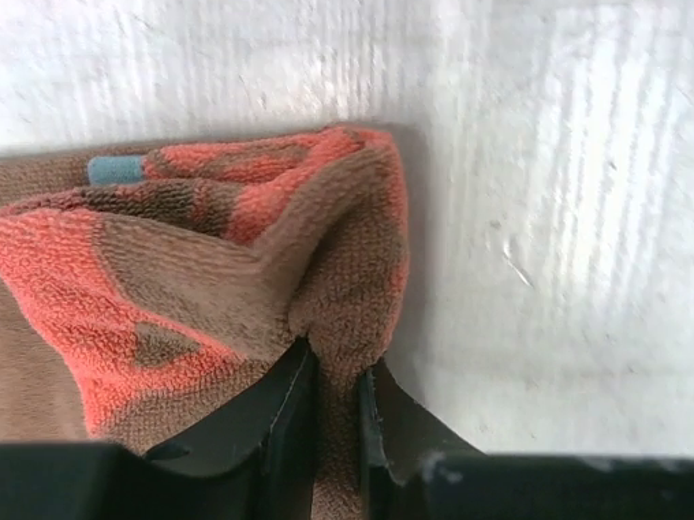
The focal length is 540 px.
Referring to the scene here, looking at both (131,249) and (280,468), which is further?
(131,249)

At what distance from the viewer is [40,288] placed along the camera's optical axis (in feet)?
0.468

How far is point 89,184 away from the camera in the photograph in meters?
0.150

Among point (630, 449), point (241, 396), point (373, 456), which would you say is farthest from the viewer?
point (630, 449)

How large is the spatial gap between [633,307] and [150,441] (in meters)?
0.140

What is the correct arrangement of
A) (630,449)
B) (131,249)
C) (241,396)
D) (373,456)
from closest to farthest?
(373,456), (241,396), (131,249), (630,449)

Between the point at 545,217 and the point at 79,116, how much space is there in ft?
0.414

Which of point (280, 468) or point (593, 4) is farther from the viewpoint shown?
point (593, 4)

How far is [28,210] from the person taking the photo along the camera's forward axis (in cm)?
14.2

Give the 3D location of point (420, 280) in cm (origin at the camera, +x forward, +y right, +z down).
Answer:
(14.7, 2.0, 0.6)

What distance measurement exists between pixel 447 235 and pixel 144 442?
0.350 ft

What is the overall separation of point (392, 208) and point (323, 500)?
0.073m

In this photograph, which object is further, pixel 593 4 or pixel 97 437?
pixel 97 437

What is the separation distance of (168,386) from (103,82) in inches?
3.30

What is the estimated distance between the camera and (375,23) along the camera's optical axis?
0.414ft

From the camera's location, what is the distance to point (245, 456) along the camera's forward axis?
67 millimetres

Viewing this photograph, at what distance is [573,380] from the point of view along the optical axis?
14.8 centimetres

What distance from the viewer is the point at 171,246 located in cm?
12.9

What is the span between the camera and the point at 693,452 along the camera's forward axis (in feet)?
0.489

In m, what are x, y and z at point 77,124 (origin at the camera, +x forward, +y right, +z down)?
(0.149, -0.074, -0.037)

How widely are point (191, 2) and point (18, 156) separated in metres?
0.070

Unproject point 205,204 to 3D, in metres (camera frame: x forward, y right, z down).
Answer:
(0.133, -0.035, -0.014)

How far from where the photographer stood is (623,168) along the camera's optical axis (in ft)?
0.415
